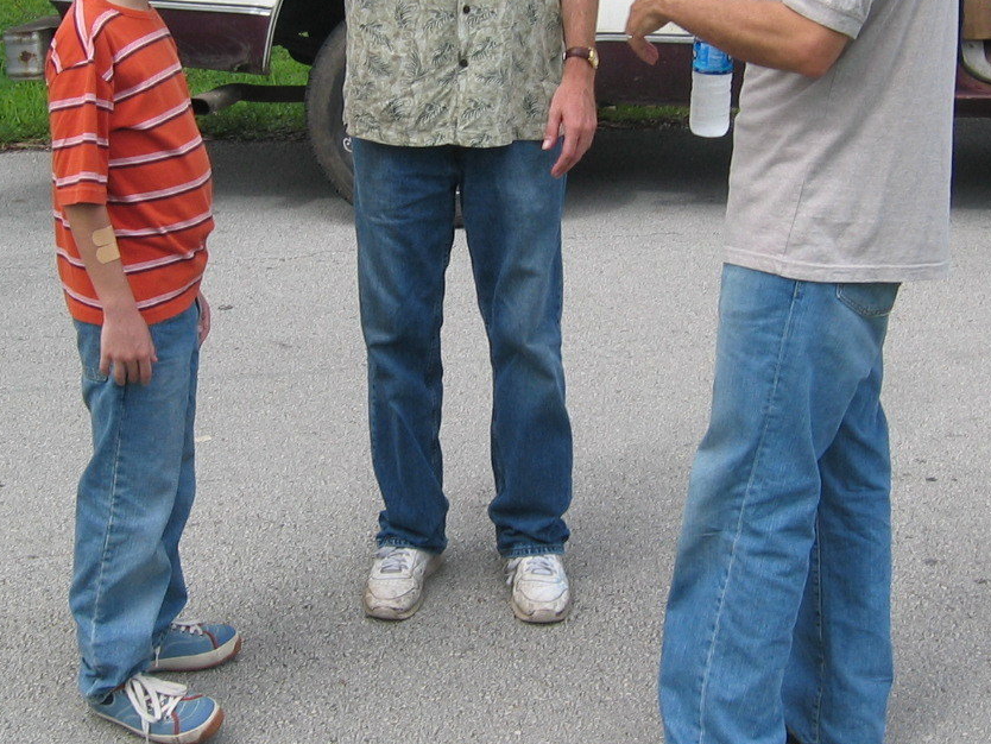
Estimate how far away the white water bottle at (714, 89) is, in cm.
313.5
